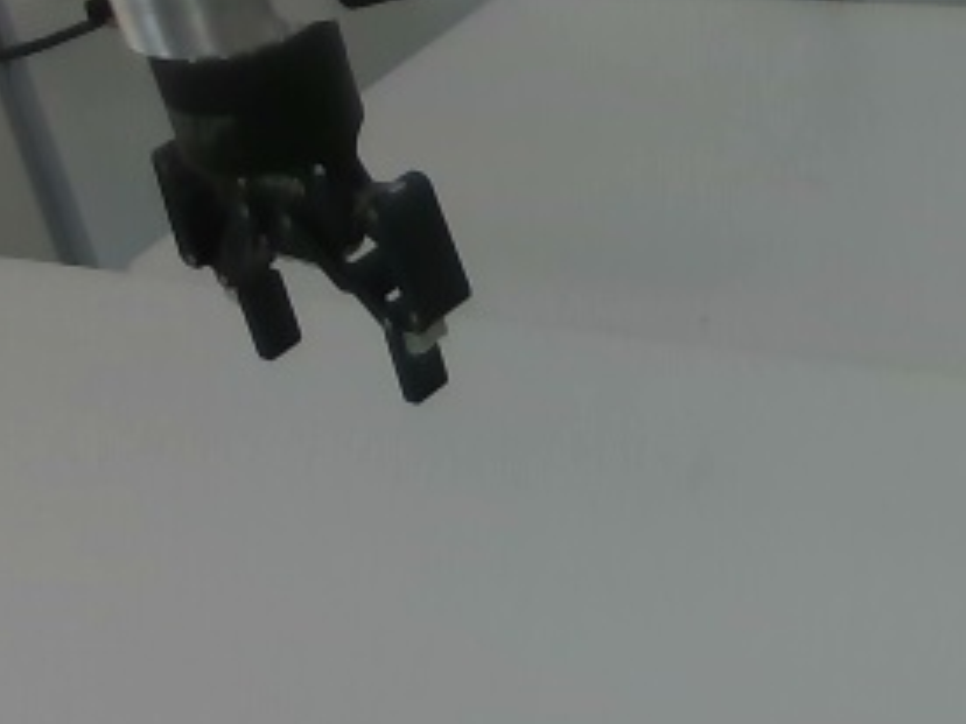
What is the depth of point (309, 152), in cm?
84.4
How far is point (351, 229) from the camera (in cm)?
87.9
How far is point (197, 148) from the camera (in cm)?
84.2
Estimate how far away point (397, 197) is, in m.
0.84
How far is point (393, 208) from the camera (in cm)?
84.2
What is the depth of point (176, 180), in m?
0.91
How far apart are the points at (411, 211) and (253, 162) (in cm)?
6.4
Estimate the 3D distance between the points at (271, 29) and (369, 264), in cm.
11.1
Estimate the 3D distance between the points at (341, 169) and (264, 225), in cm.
5.8
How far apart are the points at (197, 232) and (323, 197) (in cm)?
9.9
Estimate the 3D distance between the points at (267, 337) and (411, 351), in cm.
9.7
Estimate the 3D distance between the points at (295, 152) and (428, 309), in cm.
8.1
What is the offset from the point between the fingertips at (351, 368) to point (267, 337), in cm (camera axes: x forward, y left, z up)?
1.3, 4.0, 1.5
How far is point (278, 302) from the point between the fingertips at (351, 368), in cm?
4.9
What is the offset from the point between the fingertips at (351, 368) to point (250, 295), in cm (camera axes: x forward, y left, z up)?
0.0, 4.5, 3.2
